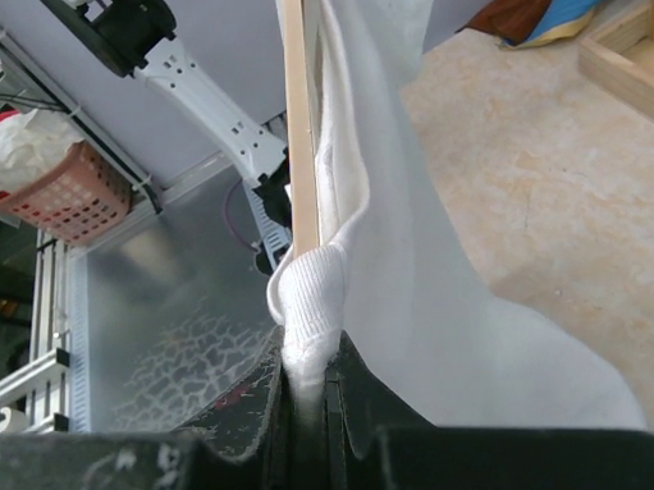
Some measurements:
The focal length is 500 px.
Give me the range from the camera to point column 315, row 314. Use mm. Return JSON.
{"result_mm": 112}
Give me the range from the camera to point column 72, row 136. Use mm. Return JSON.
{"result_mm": 856}
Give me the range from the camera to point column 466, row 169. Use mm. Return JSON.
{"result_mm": 708}
